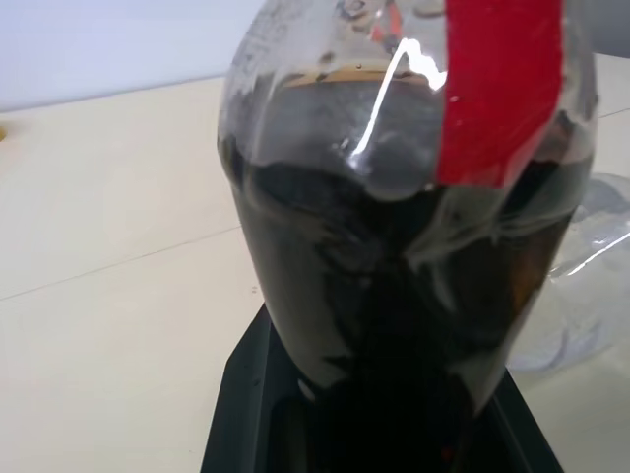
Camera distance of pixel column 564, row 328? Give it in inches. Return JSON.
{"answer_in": 7.6}
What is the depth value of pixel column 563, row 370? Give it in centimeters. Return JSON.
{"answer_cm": 17.5}
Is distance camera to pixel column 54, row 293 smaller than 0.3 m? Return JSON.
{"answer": true}
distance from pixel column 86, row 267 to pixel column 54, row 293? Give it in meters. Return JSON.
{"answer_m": 0.024}
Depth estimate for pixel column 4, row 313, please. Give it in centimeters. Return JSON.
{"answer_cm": 22.3}
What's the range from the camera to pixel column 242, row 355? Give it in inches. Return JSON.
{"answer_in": 2.7}
